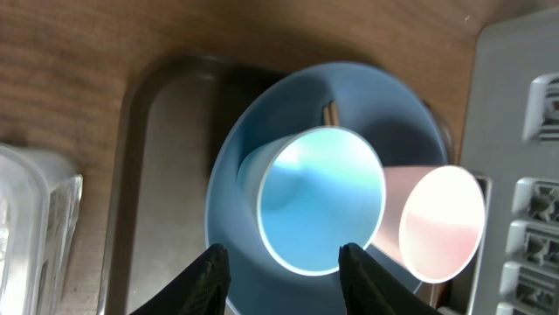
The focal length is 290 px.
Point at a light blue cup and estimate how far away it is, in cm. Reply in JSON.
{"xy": [311, 175], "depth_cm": 22.2}
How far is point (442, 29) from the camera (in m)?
0.29
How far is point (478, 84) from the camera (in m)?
0.31
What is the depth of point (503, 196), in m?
0.28
